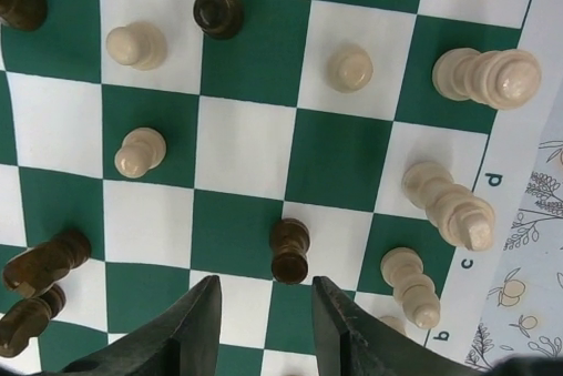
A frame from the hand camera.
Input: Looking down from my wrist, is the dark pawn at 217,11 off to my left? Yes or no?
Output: yes
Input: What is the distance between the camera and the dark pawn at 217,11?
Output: about 13 centimetres
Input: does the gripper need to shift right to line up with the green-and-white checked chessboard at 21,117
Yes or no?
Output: no
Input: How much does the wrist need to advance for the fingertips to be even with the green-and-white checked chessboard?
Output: about 6 centimetres
